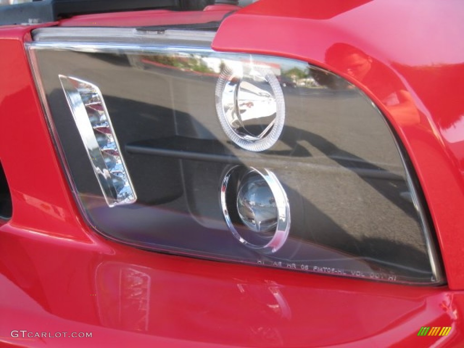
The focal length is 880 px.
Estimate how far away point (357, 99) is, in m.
0.782
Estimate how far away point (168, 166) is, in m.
0.939
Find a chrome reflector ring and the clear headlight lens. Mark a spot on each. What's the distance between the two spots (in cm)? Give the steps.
Chrome reflector ring: at (277, 204), depth ≈ 86.3 cm
Clear headlight lens: at (231, 156), depth ≈ 87.1 cm
Offset in the image plane ≈ 6.5 cm
Depth offset = 87.1 - 86.3 = 0.8 cm
Total distance = √(offset in the image plane² + depth offset²) = √(6.5² + 0.8²) = 6.5 cm
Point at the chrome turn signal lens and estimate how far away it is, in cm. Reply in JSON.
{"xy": [99, 139], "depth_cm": 92.5}
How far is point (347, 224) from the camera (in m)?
0.843
